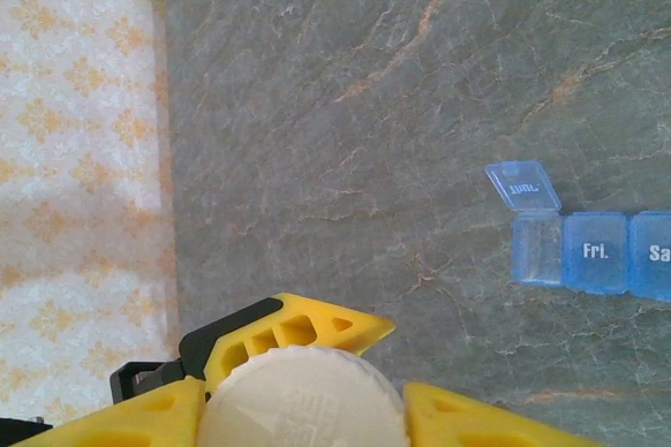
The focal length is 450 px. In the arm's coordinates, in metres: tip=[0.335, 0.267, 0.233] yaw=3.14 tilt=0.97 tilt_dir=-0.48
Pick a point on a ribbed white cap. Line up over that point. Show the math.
Ribbed white cap: pixel (302, 436)
Spot straight below the gripper: (308, 405)
Error right in the picture ~ 0.010 m
Error up in the picture ~ 0.000 m
Picture right, in the arm's axes = (cos(yaw), sin(yaw)) = (cos(3.14), sin(3.14)) = (-1.000, 0.002)
Picture up, in the arm's axes = (-sin(yaw), cos(yaw)) = (-0.002, -1.000)
Move = error right * picture right + error up * picture up = 0.010 * (-1.000, 0.002) + 0.000 * (-0.002, -1.000) = (-0.010, 0.000) m
New position = tip + move = (0.335, 0.267) + (-0.010, 0.000) = (0.325, 0.267) m
Length of the move = sqrt((-0.010)**2 + 0.000**2) = 0.010 m
Lined up to begin with (within 0.02 m)? 0.010 < 0.02, so yes
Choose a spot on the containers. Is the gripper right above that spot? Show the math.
Containers: pixel (596, 251)
Spot straight below the gripper: (308, 405)
Error right in the picture ~ -0.014 m, ignoring height (the point only appears right of the landing spot because of the viewpoint)
Error up in the picture ~ 0.020 m
Picture right, in the arm's axes = (cos(yaw), sin(yaw)) = (cos(3.14), sin(3.14)) = (-1.000, 0.002)
Picture up, in the arm's axes = (-sin(yaw), cos(yaw)) = (-0.002, -1.000)
Move = error right * picture right + error up * picture up = -0.014 * (-1.000, 0.002) + 0.020 * (-0.002, -1.000) = (0.014, -0.020) m
New position = tip + move = (0.335, 0.267) + (0.014, -0.020) = (0.349, 0.247) m
Length of the move = sqrt(0.014**2 + (-0.020)**2) = 0.024 m
Lined up (within 0.02 m)? 0.024 >= 0.02, so no
